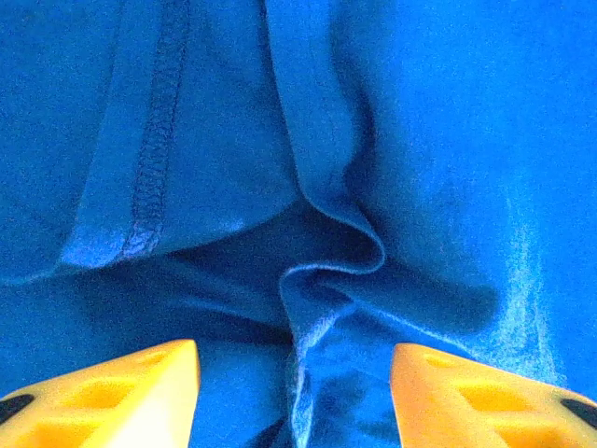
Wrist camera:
> Tell me the distance between pixel 119,211 and pixel 123,287. Report lengths in metres. Just the number.
0.024
> depth from camera for pixel 17,180
Report lengths in metres. Just the number.
0.101
> Estimate the distance from the camera to pixel 121,321. Report lengths in metres. Just the number.
0.108
> What's the range from the camera to pixel 371,135? Report lengths in metres. Just the number.
0.104
> Any idea how far pixel 220,73 is from pixel 17,180? Report lengths in metres. Just the number.
0.064
> Tell me the distance between pixel 341,413 and pixel 371,135. Report lengths in metres. Just the number.
0.084
